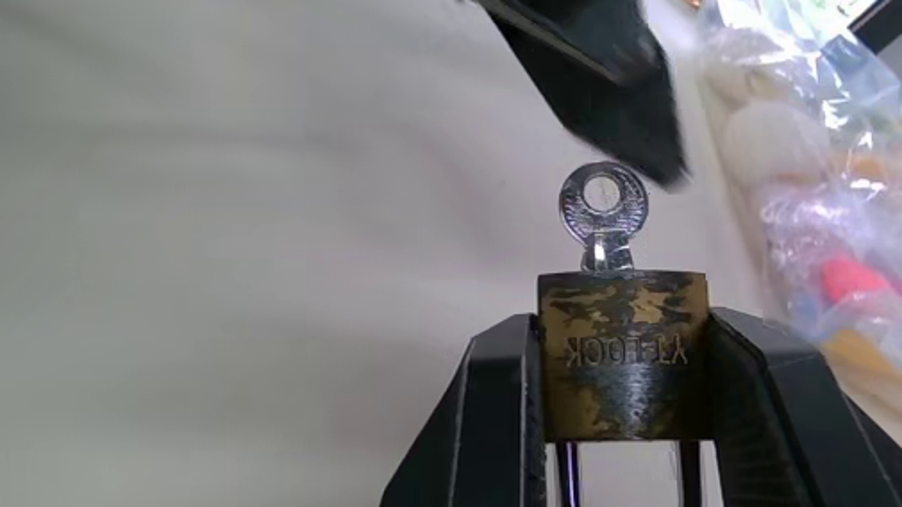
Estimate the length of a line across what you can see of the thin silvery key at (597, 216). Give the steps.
Actual size ≈ 1.3 cm
Endpoints: (561, 216), (647, 216)
Size in the image = 647 − 561 = 86 px
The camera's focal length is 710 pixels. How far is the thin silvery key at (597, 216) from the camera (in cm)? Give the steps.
Depth = focal length × actual size ÷ size in the image = 710 × 1.3 ÷ 86 = 10.7 cm
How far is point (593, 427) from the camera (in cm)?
9.3
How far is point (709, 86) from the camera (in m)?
0.503
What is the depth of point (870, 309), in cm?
39.5
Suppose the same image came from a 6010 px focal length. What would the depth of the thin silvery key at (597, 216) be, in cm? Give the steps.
Depth = focal length × actual size ÷ size in the image = 6010 × 1.3 ÷ 86 = 90.8 cm
